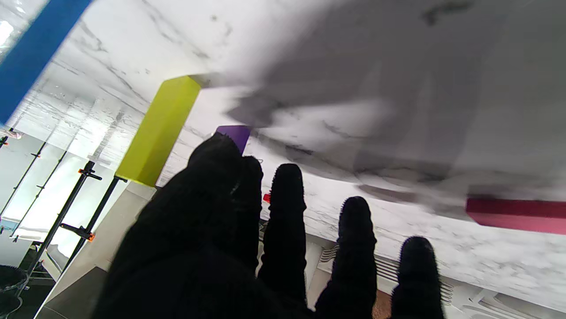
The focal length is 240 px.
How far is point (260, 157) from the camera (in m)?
0.156
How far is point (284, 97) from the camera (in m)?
0.082
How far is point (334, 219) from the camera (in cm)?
28.3
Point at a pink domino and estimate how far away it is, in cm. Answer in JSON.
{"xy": [517, 215], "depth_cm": 9.1}
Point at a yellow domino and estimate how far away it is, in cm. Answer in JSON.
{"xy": [160, 128], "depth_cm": 8.6}
